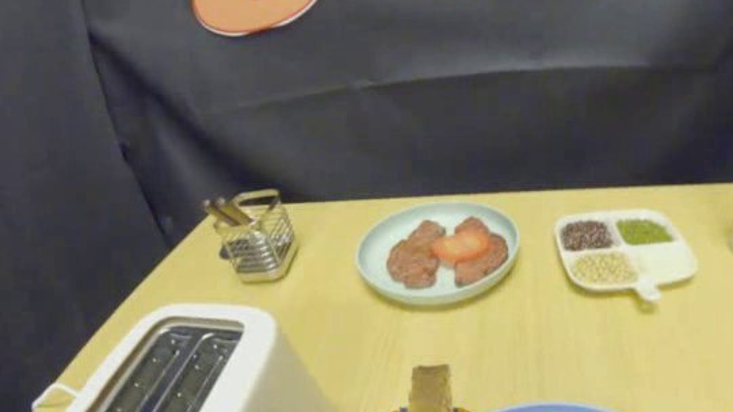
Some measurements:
Pixel (271, 222) — depth? Measure in cm. Just the number.
Answer:
56.3
How far does the camera sit from pixel (164, 100)? Measure in cm. Just the number.
Answer:
82.0
Find the distance between pixel (427, 281) and the camera. Measure in cm. Just the number.
Answer:
47.5
distance camera pixel (438, 227)
Measure in cm. Just the number.
Answer:
56.9
how far away is pixel (500, 217) from pixel (271, 222)
Measure in cm. Just the number.
Answer:
29.8
Which of these is closer to the viewer: pixel (134, 361) or pixel (537, 407)?
Answer:
pixel (134, 361)
